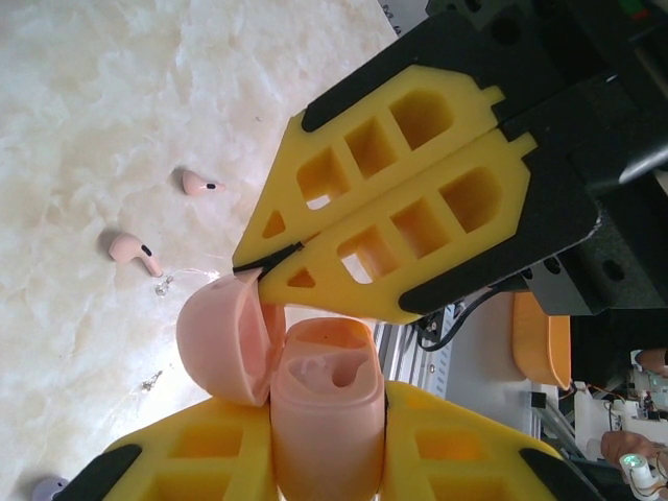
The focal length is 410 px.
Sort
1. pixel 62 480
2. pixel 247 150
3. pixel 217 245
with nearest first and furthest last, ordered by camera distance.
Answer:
pixel 62 480 < pixel 217 245 < pixel 247 150

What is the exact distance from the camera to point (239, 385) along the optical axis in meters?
0.073

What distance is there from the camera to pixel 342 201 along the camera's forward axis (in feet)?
0.280

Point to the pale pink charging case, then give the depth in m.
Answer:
[324,418], 0.067 m

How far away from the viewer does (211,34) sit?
0.953ft

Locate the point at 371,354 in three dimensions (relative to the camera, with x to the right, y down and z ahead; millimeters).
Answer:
(9, 20, 83)

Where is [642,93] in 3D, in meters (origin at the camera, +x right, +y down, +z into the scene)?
(0.056, -0.029, 0.073)

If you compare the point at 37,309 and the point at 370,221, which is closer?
the point at 370,221

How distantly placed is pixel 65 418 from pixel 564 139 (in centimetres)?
23.0

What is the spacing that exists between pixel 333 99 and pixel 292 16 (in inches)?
13.07

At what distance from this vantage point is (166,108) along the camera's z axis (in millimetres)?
256

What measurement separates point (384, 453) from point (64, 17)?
0.261 metres

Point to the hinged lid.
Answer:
(219,339)

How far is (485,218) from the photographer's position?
0.082 m

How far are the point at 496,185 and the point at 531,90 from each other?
0.76 inches

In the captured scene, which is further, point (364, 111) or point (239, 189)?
point (239, 189)

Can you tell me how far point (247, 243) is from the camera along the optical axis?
0.092m

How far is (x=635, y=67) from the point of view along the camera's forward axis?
0.241ft

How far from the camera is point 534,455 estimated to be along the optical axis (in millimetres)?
65
